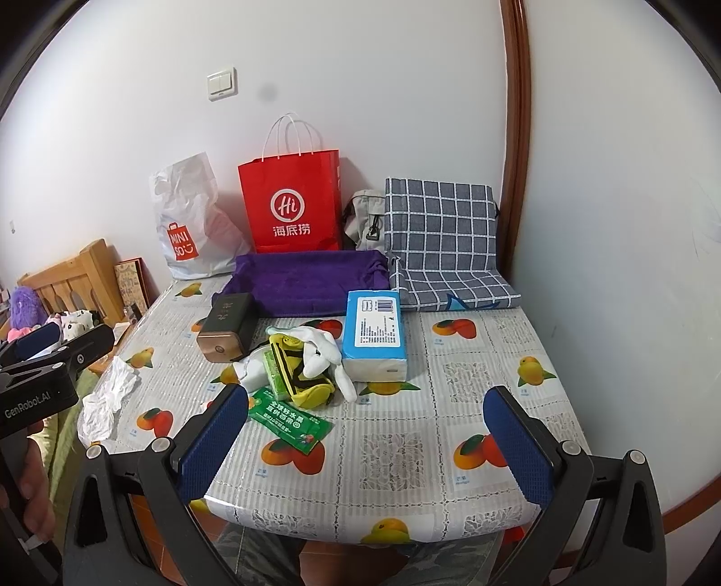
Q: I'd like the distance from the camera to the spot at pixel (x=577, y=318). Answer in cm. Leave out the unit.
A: 47.9
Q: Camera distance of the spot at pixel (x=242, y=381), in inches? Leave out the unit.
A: 14.7
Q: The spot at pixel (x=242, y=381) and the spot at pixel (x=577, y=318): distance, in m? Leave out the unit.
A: 0.659
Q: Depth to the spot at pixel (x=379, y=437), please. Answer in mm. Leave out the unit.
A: 332
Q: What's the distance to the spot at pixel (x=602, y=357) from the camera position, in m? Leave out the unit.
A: 0.391
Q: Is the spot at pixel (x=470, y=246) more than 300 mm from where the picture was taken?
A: Yes
